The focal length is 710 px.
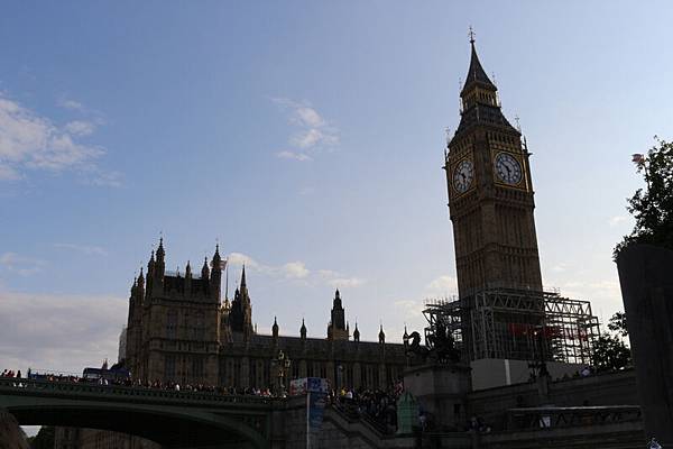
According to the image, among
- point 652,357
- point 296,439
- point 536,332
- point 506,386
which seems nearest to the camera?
point 652,357

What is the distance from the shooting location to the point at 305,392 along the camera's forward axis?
53.6 meters

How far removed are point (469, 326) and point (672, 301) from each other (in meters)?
70.3

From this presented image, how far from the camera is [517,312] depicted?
252 feet

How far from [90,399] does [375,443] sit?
776 inches

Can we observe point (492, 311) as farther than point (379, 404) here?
Yes

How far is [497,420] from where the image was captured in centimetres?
4238

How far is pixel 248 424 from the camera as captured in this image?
53125 mm

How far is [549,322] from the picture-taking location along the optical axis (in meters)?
79.6

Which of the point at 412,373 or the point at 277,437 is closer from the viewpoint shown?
the point at 412,373

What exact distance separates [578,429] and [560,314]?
49.1m

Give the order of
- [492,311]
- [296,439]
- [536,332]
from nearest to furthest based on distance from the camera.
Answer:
1. [296,439]
2. [536,332]
3. [492,311]

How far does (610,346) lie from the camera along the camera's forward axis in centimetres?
5366

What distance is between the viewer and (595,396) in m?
38.4

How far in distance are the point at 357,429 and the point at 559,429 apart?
45.5 ft

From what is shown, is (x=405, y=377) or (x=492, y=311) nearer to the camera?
(x=405, y=377)

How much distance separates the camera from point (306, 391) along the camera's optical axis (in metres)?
53.0

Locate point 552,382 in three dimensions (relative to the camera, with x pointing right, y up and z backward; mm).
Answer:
(12572, -9176, -41312)

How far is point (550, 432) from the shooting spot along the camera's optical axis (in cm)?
3272

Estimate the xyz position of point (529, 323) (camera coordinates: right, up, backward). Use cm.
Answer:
(2144, -1100, -7862)

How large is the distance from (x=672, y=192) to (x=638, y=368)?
33424 mm

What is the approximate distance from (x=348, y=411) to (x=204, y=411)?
37.1ft

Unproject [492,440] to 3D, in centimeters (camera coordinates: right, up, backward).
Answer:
(791, -1092, -3588)
